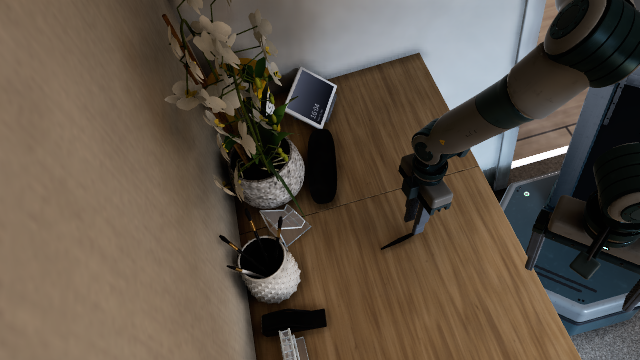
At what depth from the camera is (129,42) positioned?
2.741 ft

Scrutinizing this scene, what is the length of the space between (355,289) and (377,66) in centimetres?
71.2

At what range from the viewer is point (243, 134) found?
83.2 cm

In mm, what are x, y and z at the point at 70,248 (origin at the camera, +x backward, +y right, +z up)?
(-482, -240, -66)

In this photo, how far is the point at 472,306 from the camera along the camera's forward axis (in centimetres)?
104.8

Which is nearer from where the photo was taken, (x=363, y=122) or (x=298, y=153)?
(x=298, y=153)

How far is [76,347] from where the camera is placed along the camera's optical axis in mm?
446

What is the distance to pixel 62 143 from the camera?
52.4 centimetres

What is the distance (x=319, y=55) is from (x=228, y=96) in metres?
0.584

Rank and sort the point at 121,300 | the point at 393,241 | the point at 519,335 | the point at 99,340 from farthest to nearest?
the point at 393,241 → the point at 519,335 → the point at 121,300 → the point at 99,340

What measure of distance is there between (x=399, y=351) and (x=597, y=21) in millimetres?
708

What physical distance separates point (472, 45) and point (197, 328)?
3.937 ft

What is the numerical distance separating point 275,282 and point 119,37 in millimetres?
567

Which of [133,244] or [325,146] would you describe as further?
[325,146]

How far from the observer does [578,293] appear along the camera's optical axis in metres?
1.658

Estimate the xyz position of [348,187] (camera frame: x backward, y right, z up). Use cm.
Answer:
(-127.7, 7.3, -1.9)

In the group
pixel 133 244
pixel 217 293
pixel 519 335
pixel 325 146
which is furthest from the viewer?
pixel 325 146

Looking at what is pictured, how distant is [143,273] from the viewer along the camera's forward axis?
63.0 cm

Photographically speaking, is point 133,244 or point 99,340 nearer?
point 99,340

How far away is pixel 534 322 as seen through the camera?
1007 millimetres

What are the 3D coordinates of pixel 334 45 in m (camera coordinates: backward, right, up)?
(-1.428, 0.041, 0.383)

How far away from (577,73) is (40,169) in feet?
2.063

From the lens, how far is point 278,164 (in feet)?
3.960
